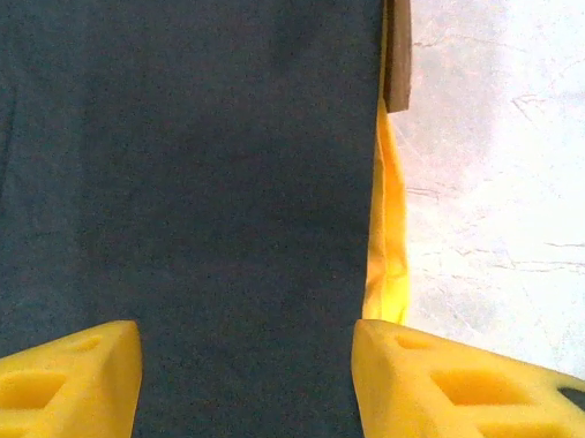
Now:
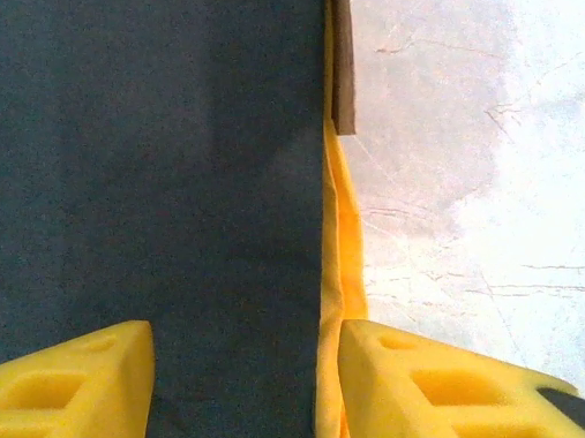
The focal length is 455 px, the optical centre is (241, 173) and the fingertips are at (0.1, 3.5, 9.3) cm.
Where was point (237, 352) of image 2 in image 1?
[289, 310]
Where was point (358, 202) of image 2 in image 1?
[403, 174]
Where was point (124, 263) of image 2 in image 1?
[191, 226]
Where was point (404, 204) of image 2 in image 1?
[436, 184]
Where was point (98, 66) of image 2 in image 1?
[178, 50]
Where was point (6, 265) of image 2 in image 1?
[87, 225]
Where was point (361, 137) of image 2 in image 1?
[398, 123]
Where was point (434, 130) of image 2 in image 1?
[464, 117]
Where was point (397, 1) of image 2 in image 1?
out of view
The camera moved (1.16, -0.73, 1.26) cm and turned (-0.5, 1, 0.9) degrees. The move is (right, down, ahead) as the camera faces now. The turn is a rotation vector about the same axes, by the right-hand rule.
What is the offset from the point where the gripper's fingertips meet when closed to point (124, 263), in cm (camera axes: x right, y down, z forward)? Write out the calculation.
Same point in image 1: (191, 226)
Lens distortion: small
Without the rotation = (191, 226) rotated by (0.5, -1, -0.9) degrees = (184, 223)
Disparity in x = 184 - 124 = 60 px
Pixels from centre = 184 - 241 = -57 px
Depth = (focal length · move right - pixels from centre · move ahead) / disparity = (455 · 1.16 - (-57) · 1.26) / 60 = (527.8 - (-71.82)) / 60 = 599.62 / 60 = 10.0 cm
Right of the camera = (x - centre x) · depth / focal length = (124 - 241) · 10.0 / 455 = -2.6 cm
Down from the camera = (y - centre y) · depth / focal length = (263 - 173) · 10.0 / 455 = 2.0 cm
Offset = (right, down, depth) - fingertips = (-2.6, 2.0, 10.0) - (0.1, 3.5, 9.3) = (-2.7, -1.5, 0.7) cm
Is that point where the fingertips would close? maybe
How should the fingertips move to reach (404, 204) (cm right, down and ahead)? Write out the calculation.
Same point in image 1: (436, 184)
Lens distortion: small
Without the rotation = (436, 184) rotated by (0.5, -1, -0.9) degrees = (427, 177)
Disparity in y = 177 - 204 = -27 px
Pixels from centre = 177 - 173 = 4 px
Depth = (focal length · move down - pixels from centre · move ahead) / disparity = (455 · (-0.73) - 4 · 1.26) / (-27) = (-332.15 - 5.04) / (-27) = -337.19 / (-27) = 12.5 cm
Right of the camera = (x - centre x) · depth / focal length = (404 - 241) · 12.5 / 455 = 4.5 cm
Down from the camera = (y - centre y) · depth / focal length = (204 - 173) · 12.5 / 455 = 0.9 cm
Offset = (right, down, depth) - fingertips = (4.5, 0.9, 12.5) - (0.1, 3.5, 9.3) = (4.4, -2.6, 3.2) cm
Is that point where the fingertips would close? no
